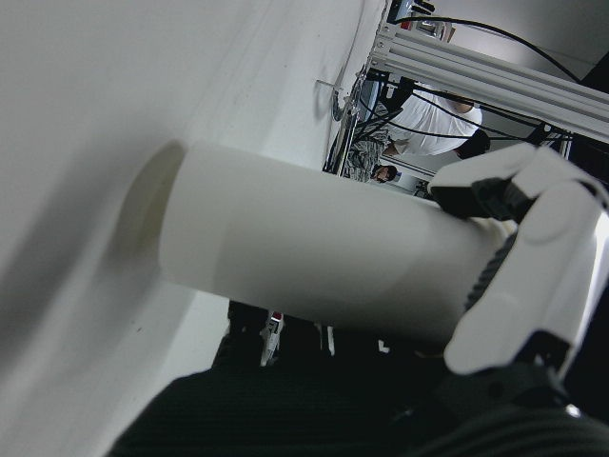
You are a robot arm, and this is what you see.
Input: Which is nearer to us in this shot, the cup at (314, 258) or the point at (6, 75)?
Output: The point at (6, 75)
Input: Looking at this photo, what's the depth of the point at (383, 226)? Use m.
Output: 0.134 m
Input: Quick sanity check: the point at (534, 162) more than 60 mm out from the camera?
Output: Yes
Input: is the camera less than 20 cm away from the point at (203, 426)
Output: Yes
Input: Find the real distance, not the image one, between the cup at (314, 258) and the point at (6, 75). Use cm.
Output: 8.5 cm
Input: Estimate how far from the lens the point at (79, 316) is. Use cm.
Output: 14.3 cm
